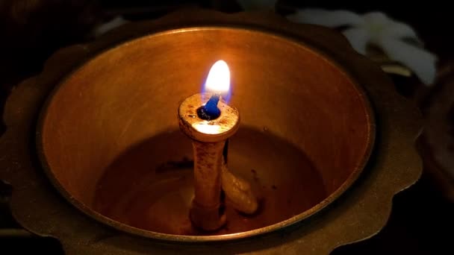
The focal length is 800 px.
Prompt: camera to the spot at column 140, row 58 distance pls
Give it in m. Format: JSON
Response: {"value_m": 0.262}

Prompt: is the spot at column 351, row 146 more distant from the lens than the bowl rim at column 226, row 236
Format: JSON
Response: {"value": true}

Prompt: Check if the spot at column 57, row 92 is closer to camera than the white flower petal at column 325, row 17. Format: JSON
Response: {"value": true}

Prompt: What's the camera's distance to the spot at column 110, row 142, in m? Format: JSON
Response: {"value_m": 0.267}

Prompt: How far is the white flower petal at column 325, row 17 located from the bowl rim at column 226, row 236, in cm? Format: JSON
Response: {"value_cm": 15.6}

